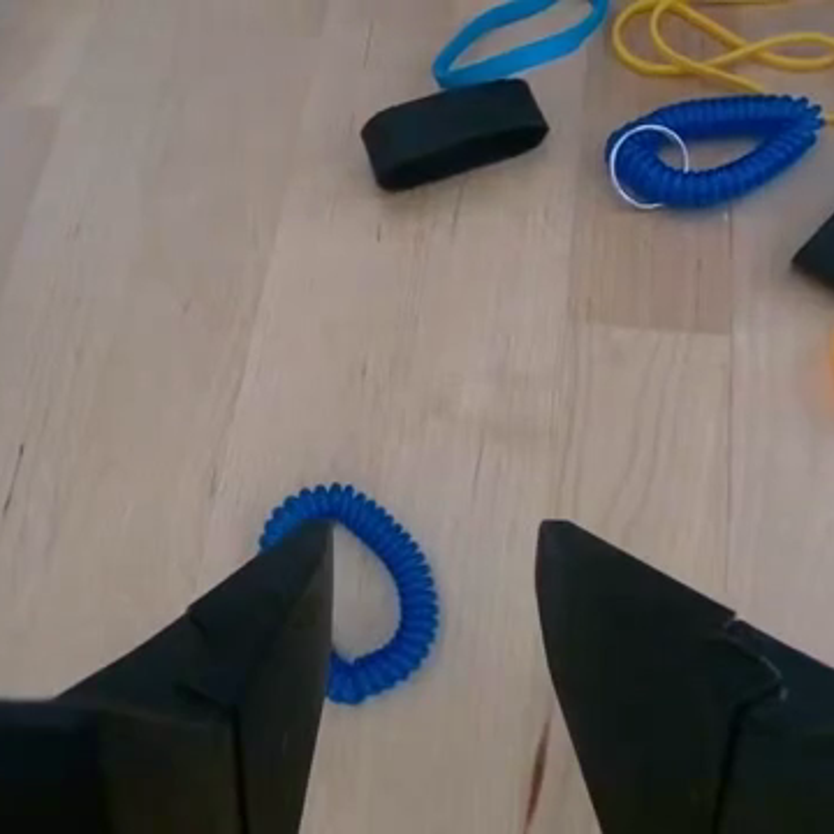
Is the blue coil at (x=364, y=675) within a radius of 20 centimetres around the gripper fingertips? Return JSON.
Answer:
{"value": true}
